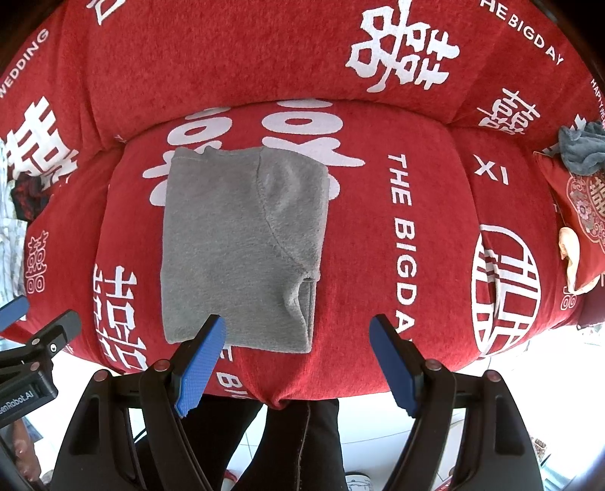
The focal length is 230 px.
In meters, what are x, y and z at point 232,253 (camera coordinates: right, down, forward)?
(-0.077, -0.004, 0.266)

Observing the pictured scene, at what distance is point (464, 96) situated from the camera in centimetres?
28.1

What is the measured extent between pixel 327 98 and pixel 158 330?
0.487 metres

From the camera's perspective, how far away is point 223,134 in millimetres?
353

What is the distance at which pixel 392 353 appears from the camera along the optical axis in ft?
0.286

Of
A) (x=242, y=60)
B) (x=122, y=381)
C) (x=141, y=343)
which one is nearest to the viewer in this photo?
(x=122, y=381)

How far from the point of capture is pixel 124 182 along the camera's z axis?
1.163 ft

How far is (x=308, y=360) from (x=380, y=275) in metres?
0.150

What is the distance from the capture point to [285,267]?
26.2 centimetres

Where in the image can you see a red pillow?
[582,211]

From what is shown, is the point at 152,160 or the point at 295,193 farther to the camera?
the point at 152,160

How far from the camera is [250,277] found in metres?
0.264

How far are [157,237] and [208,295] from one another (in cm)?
15.2

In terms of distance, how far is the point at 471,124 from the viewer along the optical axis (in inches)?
13.48

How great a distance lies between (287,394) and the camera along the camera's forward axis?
0.305 meters

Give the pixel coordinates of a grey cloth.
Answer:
(580, 147)

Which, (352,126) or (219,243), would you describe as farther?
(352,126)

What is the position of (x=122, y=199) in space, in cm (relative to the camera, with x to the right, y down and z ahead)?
(-33.8, -10.9, 34.6)

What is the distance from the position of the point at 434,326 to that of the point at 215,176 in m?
0.382
